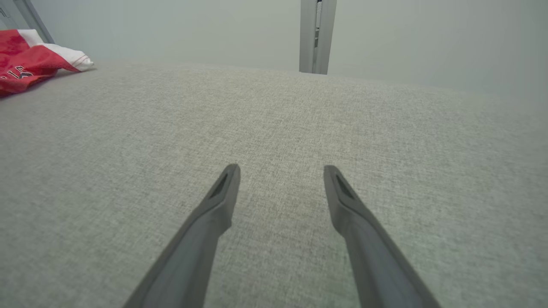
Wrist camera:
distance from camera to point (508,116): 173 mm.
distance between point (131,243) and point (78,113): 177 mm.
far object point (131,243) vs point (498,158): Point (498,158).
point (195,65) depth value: 299 mm.
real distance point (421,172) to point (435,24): 472 mm.
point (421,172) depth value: 125 mm.
